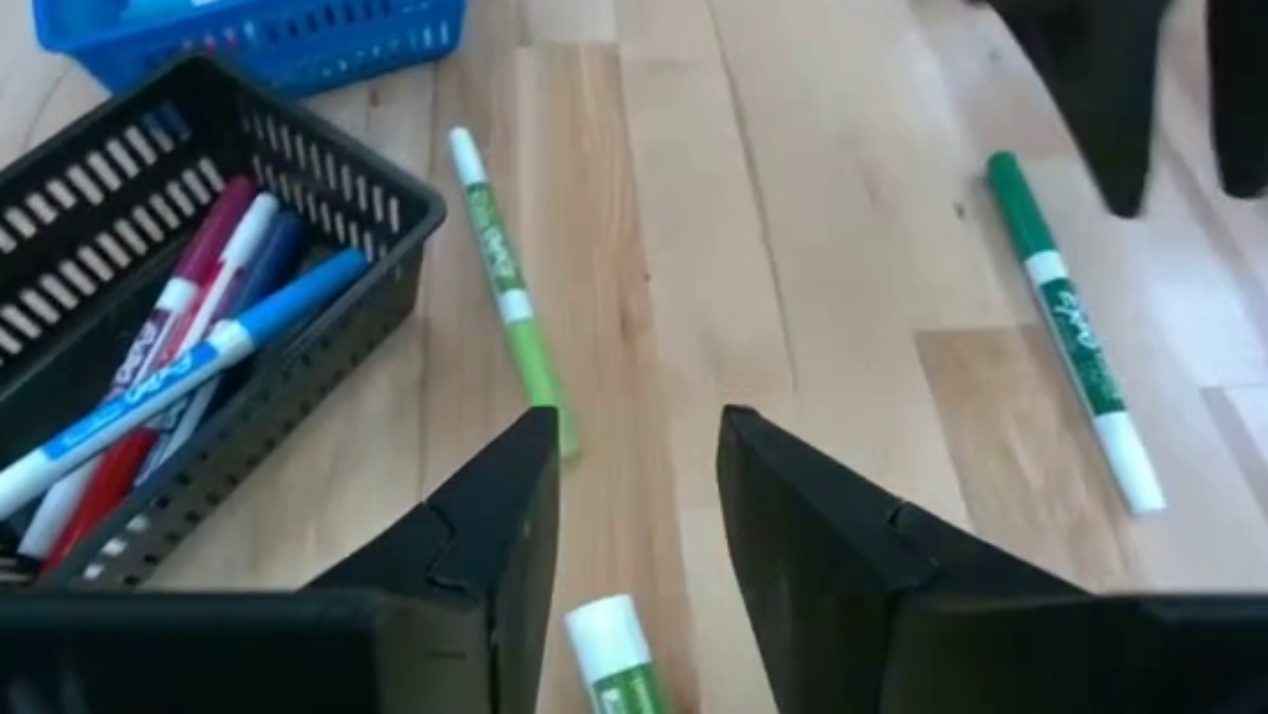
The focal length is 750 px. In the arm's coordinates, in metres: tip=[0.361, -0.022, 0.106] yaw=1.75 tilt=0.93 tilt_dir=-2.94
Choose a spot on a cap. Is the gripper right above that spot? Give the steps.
Cap: pixel (603, 627)
Spot straight below the gripper: (631, 602)
Gap right in the picture ≈ -0.007 m
Gap up in the picture ≈ -0.007 m
Picture right, in the arm's axes = (cos(yaw), sin(yaw)) = (cos(1.75), sin(1.75)) = (-0.178, 0.984)
Picture up, in the arm's axes = (-sin(yaw), cos(yaw)) = (-0.984, -0.178)
Move = gap right × picture right + gap up × picture up = -0.007 × (-0.178, 0.984) + (-0.007) × (-0.984, -0.178) = (0.008, -0.006) m
Goal = tip + move = (0.361, -0.022) + (0.008, -0.006) = (0.369, -0.028) m
Length of the move = √(0.008² + (-0.006)²) = 0.010 m
Lined up (within 0.02 m)? 0.010 < 0.02, so yes
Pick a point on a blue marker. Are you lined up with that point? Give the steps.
Blue marker: pixel (264, 320)
Spot straight below the gripper: (631, 602)
Gap right in the picture ≈ -0.108 m
Gap up in the picture ≈ 0.078 m
Picture right, in the arm's axes = (cos(yaw), sin(yaw)) = (cos(1.75), sin(1.75)) = (-0.178, 0.984)
Picture up, in the arm's axes = (-sin(yaw), cos(yaw)) = (-0.984, -0.178)
Move = gap right × picture right + gap up × picture up = -0.108 × (-0.178, 0.984) + 0.078 × (-0.984, -0.178) = (-0.058, -0.120) m
Goal = tip + move = (0.361, -0.022) + (-0.058, -0.120) = (0.303, -0.142) m
Length of the move = √((-0.058)² + (-0.120)²) = 0.133 m
Lined up (within 0.02 m)? 0.133 ≥ 0.02, so no
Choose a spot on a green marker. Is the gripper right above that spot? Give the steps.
Green marker: pixel (1075, 340)
Spot straight below the gripper: (631, 602)
Gap right in the picture ≈ 0.149 m
Gap up in the picture ≈ 0.082 m
Picture right, in the arm's axes = (cos(yaw), sin(yaw)) = (cos(1.75), sin(1.75)) = (-0.178, 0.984)
Picture up, in the arm's axes = (-sin(yaw), cos(yaw)) = (-0.984, -0.178)
Move = gap right × picture right + gap up × picture up = 0.149 × (-0.178, 0.984) + 0.082 × (-0.984, -0.178) = (-0.107, 0.132) m
Goal = tip + move = (0.361, -0.022) + (-0.107, 0.132) = (0.254, 0.110) m
Length of the move = √((-0.107)² + 0.132²) = 0.170 m
Lined up (within 0.02 m)? 0.170 ≥ 0.02, so no
